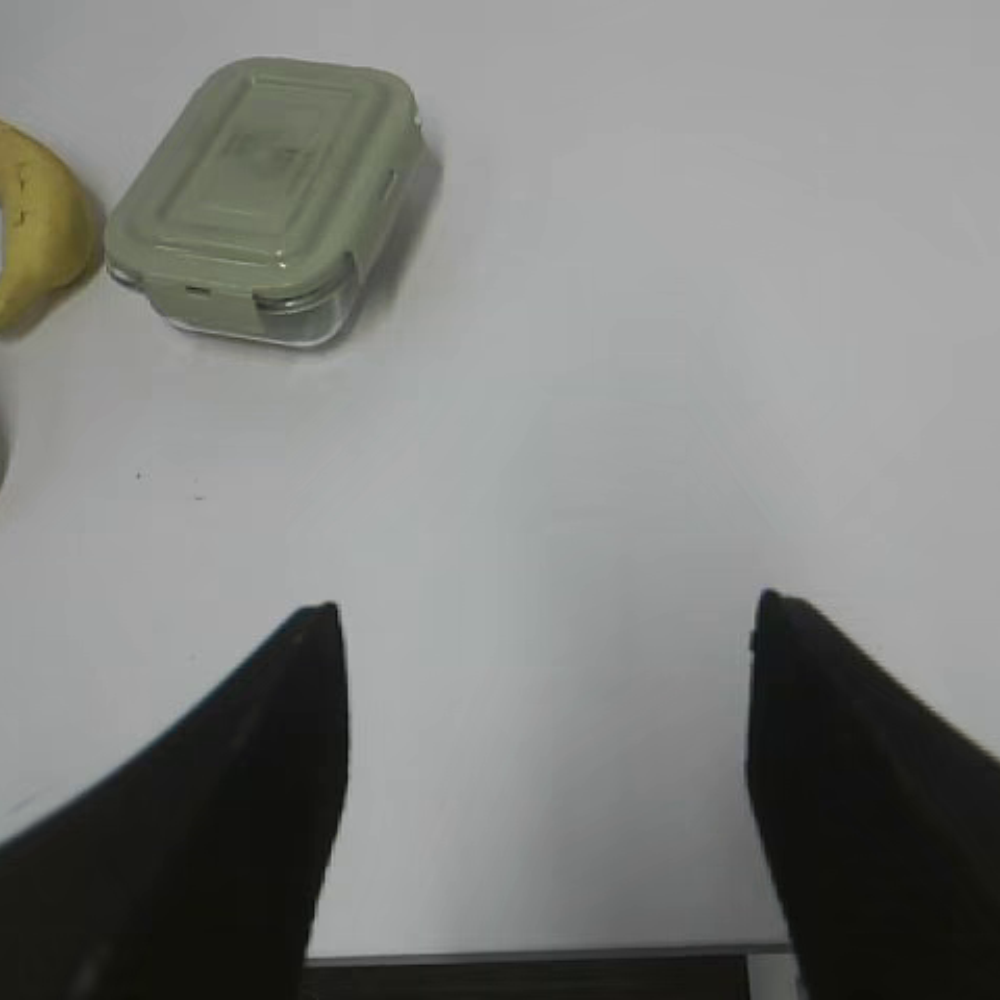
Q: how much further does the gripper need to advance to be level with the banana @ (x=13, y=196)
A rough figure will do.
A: approximately 351 mm
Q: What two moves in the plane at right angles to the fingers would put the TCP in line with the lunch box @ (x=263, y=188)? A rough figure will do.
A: left by 106 mm, then up by 4 mm
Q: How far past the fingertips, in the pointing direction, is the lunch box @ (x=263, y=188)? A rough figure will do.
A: approximately 317 mm
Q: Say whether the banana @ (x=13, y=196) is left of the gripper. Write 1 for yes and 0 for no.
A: 1
